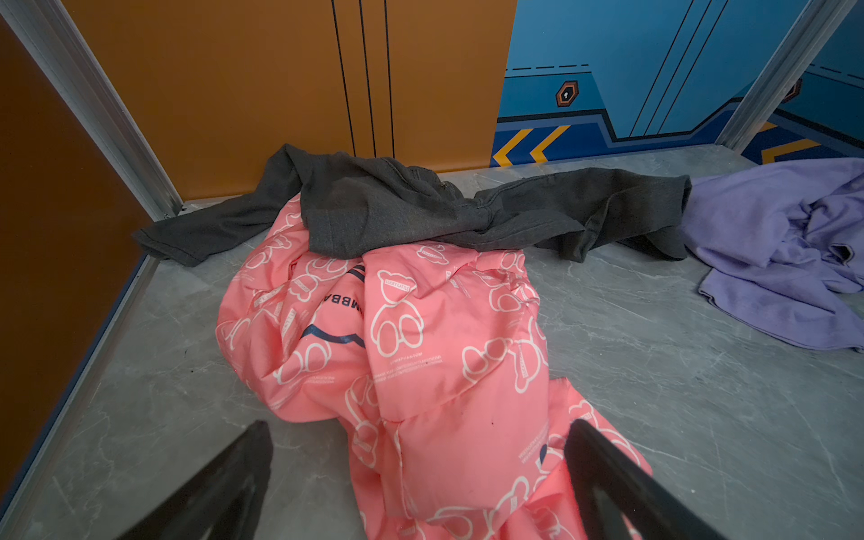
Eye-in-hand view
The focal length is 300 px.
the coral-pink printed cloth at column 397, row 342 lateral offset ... 1.7 centimeters to the left
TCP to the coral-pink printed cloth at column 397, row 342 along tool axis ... 10.2 centimeters
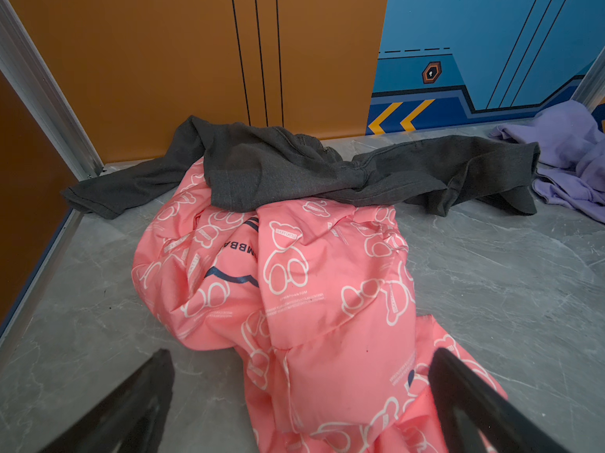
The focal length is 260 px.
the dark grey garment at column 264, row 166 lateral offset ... 4.5 centimeters to the left
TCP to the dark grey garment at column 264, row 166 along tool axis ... 23.4 centimeters
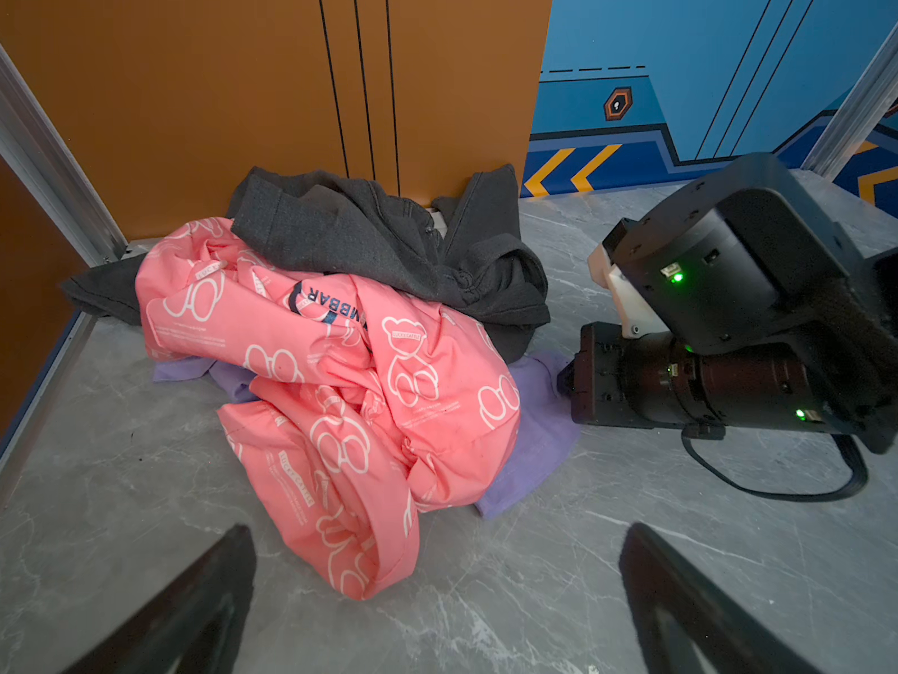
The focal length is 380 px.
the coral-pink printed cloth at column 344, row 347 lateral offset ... 6.6 centimeters to the left
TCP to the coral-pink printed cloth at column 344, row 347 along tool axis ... 16.3 centimeters
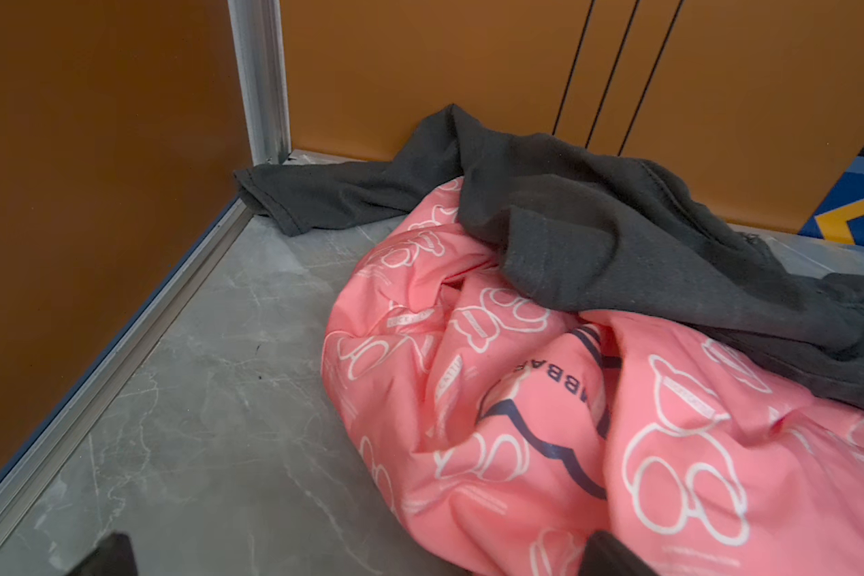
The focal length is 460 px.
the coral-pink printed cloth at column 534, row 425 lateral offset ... 6.9 centimeters to the right
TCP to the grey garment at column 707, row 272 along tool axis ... 15.3 centimeters
